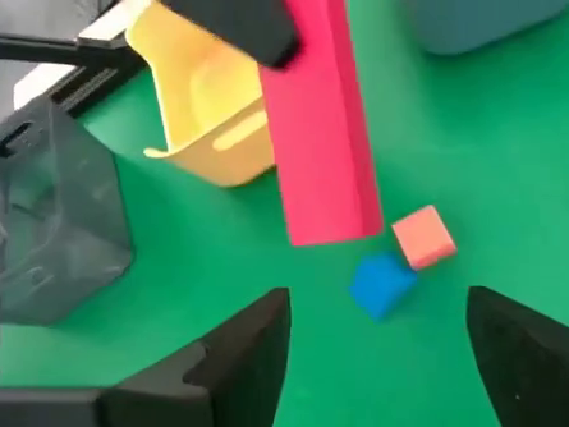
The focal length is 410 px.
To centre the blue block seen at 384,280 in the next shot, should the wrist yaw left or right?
right

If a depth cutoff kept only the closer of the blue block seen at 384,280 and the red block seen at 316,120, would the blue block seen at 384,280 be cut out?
yes

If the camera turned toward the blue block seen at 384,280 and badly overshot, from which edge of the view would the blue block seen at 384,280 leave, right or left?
left

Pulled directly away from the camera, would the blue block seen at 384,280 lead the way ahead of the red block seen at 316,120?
yes

